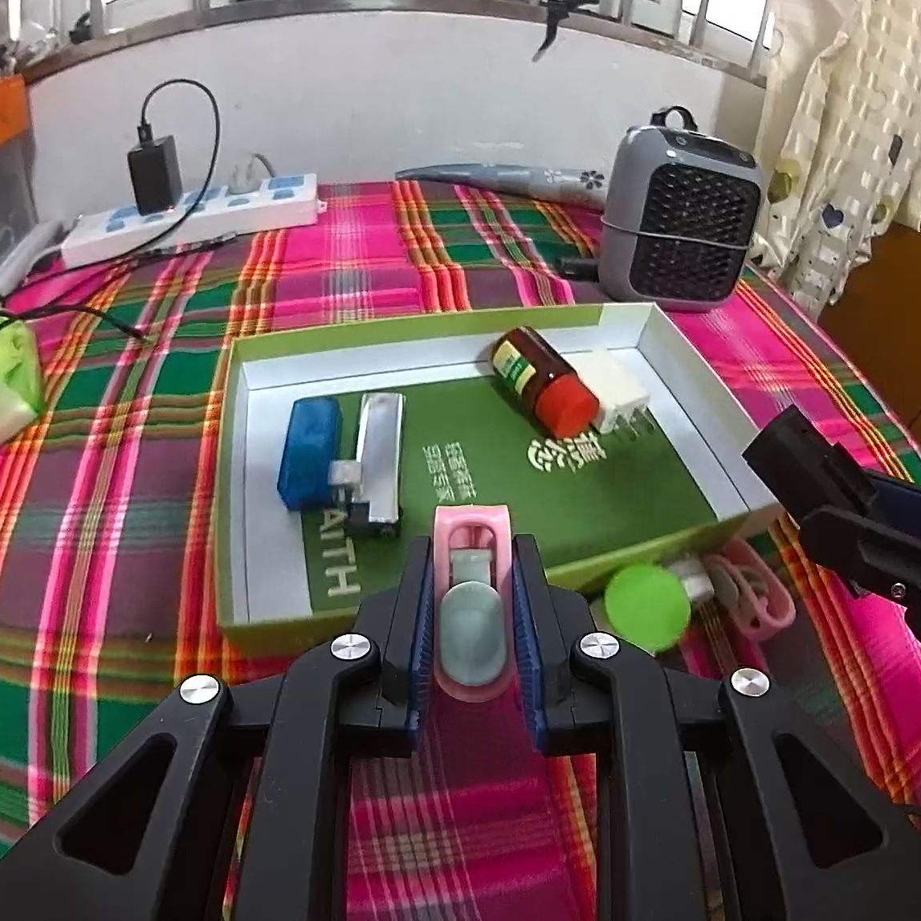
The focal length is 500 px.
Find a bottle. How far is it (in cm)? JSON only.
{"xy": [532, 372], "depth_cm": 23.2}
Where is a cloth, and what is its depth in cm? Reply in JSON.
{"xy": [59, 597], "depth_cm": 15.2}
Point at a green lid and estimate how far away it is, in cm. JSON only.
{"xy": [649, 607], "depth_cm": 15.3}
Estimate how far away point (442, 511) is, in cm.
11.5
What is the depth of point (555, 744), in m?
0.065
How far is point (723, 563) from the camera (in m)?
0.180
